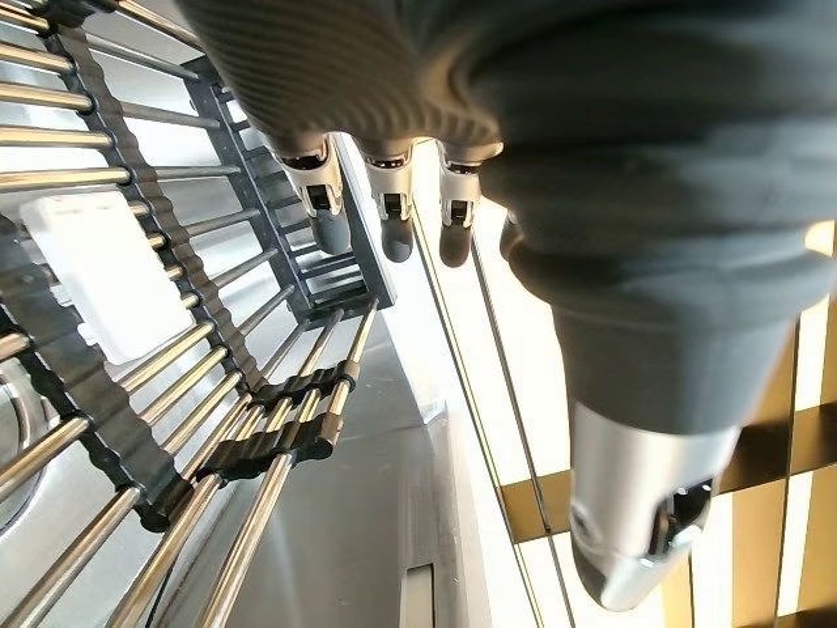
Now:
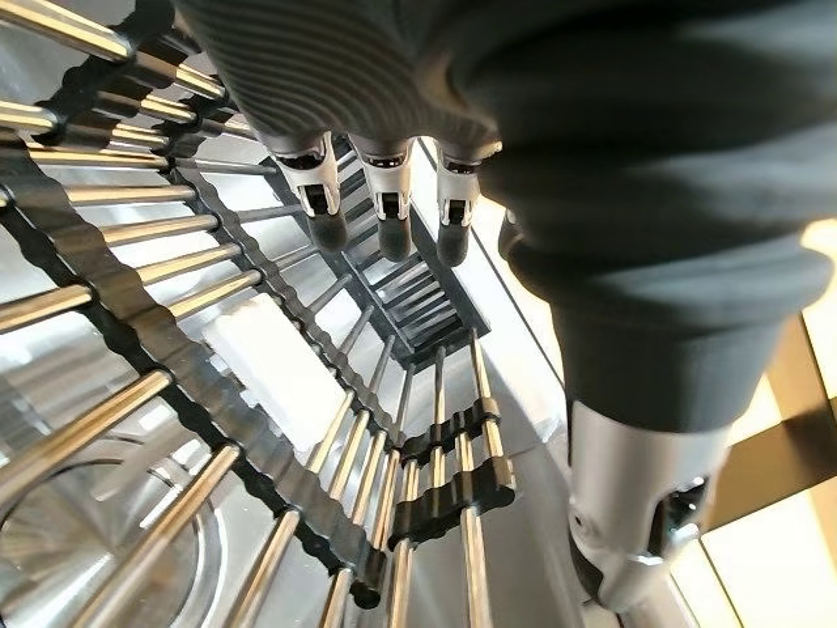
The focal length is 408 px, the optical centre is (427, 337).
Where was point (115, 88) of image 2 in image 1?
out of view
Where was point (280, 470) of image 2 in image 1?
[77, 375]
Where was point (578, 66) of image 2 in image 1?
on the gripper
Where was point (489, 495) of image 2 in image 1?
[307, 445]
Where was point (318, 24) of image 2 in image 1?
on the gripper
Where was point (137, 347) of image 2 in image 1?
out of view
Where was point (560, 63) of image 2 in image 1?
on the gripper
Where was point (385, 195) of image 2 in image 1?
on the gripper
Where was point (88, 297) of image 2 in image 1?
out of view
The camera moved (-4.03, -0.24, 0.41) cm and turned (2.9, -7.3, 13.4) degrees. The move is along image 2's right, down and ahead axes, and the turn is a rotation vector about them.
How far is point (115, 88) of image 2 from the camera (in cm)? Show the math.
In image 1: out of view, so can't triangulate
Depth ≈ 11.9 cm
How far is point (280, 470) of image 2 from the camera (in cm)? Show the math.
In image 1: (77, 375)
Lens distortion: small
Without the rotation = (77, 375) rotated by (-2.9, 7.3, -13.4) degrees = (174, 460)
Shift in x = 174 - 280 = -106 px
Pixels from centre = 174 - 427 = -253 px
Depth = (focal length · move right - pixels from centre · move ahead) / shift = (408 · (-4.03) - (-253) · 0.41) / (-106) = (-1644.24 - (-103.73)) / (-106) = -1540.51 / (-106) = 14.5 cm
